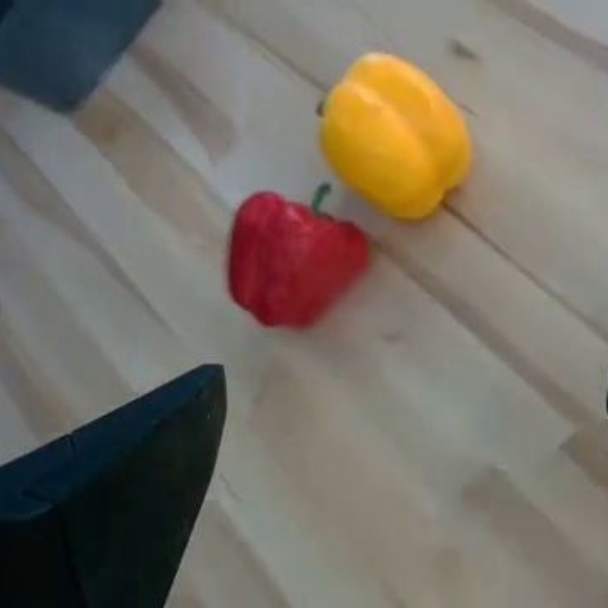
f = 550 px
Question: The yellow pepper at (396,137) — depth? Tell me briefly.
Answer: About 27 centimetres.

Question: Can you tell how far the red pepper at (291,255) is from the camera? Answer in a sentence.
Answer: That's 28 centimetres.

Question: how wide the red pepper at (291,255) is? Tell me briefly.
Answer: About 7 centimetres, judging by the image.

